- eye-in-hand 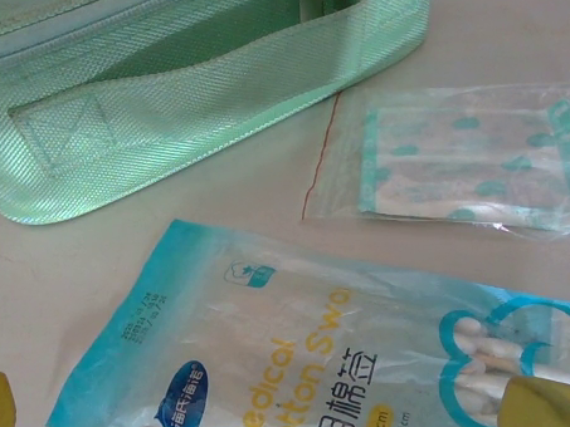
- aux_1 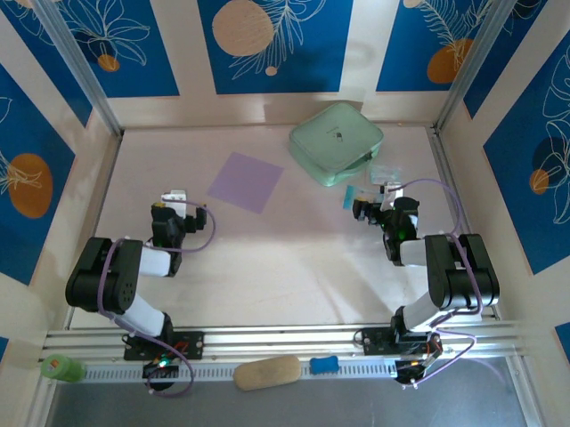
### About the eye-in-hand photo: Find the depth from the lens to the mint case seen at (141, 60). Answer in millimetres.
178 millimeters

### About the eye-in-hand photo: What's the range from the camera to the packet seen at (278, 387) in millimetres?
146 millimeters

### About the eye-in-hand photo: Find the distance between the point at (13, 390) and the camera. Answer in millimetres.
167 millimeters

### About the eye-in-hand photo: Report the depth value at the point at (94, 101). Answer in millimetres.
180 millimeters

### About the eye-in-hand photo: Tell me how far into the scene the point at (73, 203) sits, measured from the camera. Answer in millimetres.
211 millimeters

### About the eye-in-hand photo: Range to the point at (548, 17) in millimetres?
285 millimeters

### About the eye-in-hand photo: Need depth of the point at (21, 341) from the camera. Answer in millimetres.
180 millimeters

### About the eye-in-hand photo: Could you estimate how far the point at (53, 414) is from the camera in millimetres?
158 millimeters

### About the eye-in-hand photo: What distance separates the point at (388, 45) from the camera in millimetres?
245 millimeters

